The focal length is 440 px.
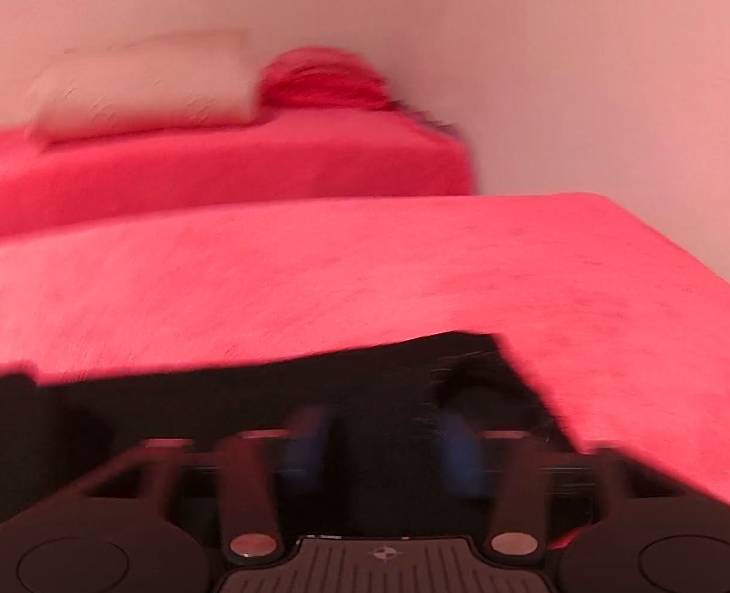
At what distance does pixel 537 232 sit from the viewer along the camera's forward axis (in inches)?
14.46

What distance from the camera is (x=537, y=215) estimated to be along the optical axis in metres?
0.40

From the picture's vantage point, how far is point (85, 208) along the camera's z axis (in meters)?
0.67

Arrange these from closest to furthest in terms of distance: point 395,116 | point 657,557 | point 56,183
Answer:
point 657,557 < point 56,183 < point 395,116

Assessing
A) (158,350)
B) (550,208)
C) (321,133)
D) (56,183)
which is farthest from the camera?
(321,133)

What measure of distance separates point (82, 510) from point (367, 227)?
1.029ft

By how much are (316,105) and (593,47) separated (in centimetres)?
72.0

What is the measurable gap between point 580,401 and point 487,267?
132 millimetres

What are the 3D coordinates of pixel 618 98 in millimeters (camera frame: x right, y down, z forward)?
(359, -288, 517)

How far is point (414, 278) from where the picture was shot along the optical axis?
28.5 cm

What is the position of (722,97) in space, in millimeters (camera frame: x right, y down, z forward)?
(420, -243, 359)

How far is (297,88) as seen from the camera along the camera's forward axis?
104.7 cm

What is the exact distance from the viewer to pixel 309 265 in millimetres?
293

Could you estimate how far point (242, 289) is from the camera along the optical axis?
0.866ft

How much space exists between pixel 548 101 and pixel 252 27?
0.96m

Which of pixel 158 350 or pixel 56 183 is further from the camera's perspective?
pixel 56 183

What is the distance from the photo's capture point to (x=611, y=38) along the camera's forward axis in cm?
49.8

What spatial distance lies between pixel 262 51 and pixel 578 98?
39.35 inches

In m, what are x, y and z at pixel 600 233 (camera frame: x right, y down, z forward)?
(0.223, -0.061, 0.377)

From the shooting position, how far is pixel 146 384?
0.17 m

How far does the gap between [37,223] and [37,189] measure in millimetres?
61

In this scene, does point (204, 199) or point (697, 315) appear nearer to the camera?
point (697, 315)

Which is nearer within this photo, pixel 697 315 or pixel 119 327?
pixel 119 327
